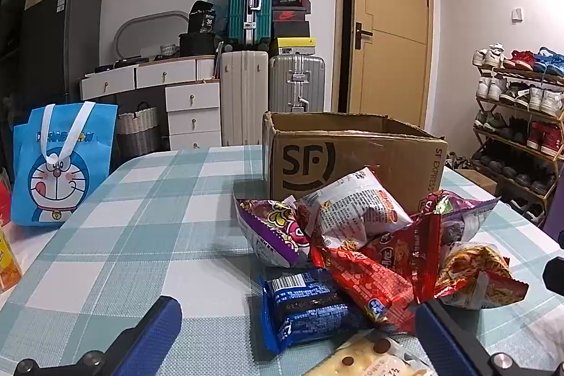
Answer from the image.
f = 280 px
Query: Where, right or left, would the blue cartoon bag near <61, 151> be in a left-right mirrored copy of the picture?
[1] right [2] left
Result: 1
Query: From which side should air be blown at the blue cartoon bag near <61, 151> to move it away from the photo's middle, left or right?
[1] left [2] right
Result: 2
